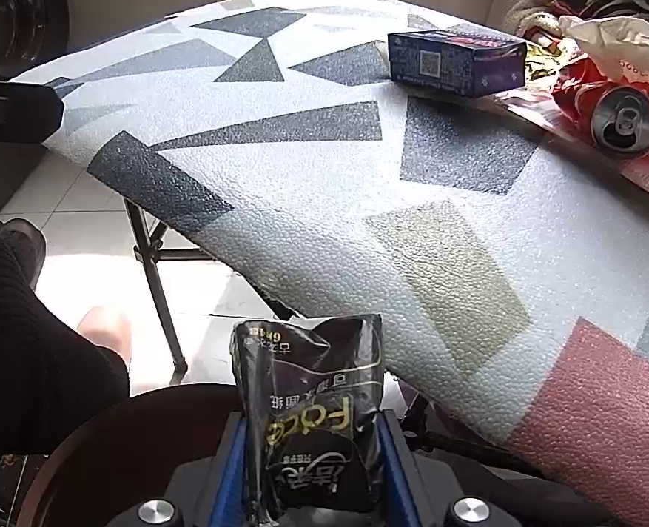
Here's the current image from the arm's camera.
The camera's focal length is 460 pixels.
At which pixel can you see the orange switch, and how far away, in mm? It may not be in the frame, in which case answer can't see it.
can't see it
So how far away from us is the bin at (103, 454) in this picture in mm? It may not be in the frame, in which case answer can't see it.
The bin at (103, 454) has a depth from the camera of 281 millimeters.
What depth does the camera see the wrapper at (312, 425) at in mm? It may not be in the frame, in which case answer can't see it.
The range from the camera to the wrapper at (312, 425) is 109 millimeters.
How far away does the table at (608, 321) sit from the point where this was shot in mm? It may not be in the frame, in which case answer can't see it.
The camera is separated from the table at (608, 321) by 171 millimeters.
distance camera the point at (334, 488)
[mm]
The camera is separated from the point at (334, 488) by 101 millimeters.
